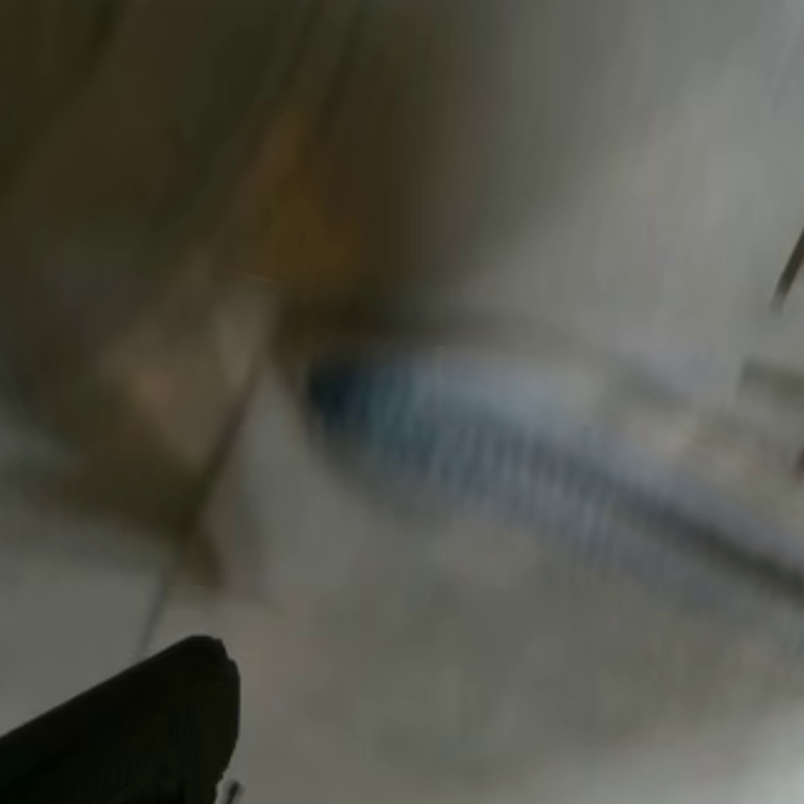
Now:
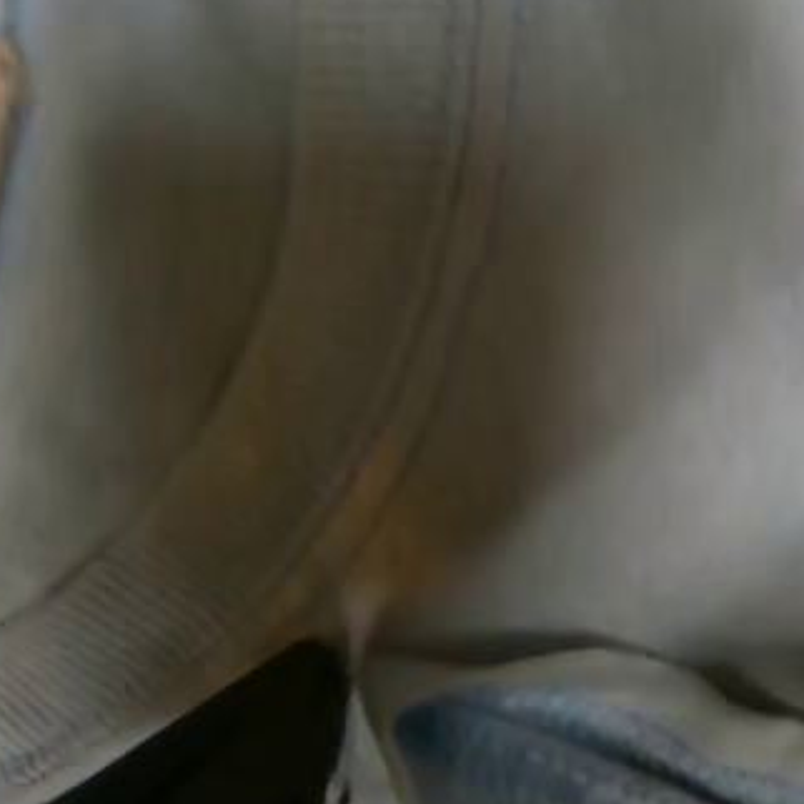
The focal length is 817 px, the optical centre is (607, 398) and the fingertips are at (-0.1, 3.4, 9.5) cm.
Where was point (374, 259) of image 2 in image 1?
out of view
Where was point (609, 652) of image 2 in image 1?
[520, 339]
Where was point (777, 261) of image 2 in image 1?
out of view
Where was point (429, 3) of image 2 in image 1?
out of view
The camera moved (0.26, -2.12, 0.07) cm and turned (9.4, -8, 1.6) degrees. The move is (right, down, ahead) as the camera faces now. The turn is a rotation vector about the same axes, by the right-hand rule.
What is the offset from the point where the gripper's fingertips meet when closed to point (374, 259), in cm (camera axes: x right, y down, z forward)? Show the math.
In image 1: out of view, so can't triangulate
Depth ≈ 8.4 cm
Right of the camera = (x - centre x) * depth / focal length = (374 - 607) * 8.4 / 817 = -2.4 cm
Down from the camera = (y - centre y) * depth / focal length = (259 - 398) * 8.4 / 817 = -1.4 cm
Offset = (right, down, depth) - fingertips = (-2.4, -1.4, 8.4) - (-0.1, 3.4, 9.5) = (-2.3, -4.8, -1.1) cm
Between the fingers? no
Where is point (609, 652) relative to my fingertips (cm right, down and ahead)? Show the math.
In image 1: (520, 339)
Lens distortion: small
Corrected for the turn = (520, 339) rotated by (-9.4, 8, -1.6) degrees = (635, 474)
Parallax in y = 474 - 652 = -178 px
Pixels from centre = 474 - 398 = 76 px
Depth = (focal length * move down - pixels from centre * move ahead) / parallax = (817 * (-2.12) - 76 * 0.07) / (-178) = (-1732.04 - 5.32) / (-178) = -1737.36 / (-178) = 9.8 cm
Right of the camera = (x - centre x) * depth / focal length = (609 - 607) * 9.8 / 817 = 0.0 cm
Down from the camera = (y - centre y) * depth / focal length = (652 - 398) * 9.8 / 817 = 3.0 cm
Offset = (right, down, depth) - fingertips = (0.0, 3.0, 9.8) - (-0.1, 3.4, 9.5) = (0.1, -0.4, 0.3) cm
Between the fingers? yes
